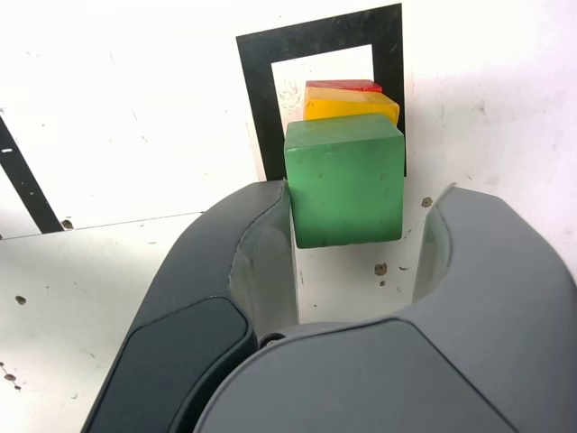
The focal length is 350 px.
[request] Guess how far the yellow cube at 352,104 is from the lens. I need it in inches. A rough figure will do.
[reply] Around 6 in.
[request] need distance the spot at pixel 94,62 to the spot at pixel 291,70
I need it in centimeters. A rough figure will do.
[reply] My estimate is 12 cm.
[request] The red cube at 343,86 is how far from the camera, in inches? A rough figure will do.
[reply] Depth: 8 in.
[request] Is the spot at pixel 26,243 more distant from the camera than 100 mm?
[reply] Yep
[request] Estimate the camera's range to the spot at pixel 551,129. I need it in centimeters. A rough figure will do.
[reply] The camera is 23 cm from the spot at pixel 551,129.
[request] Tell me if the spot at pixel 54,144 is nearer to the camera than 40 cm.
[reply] Yep
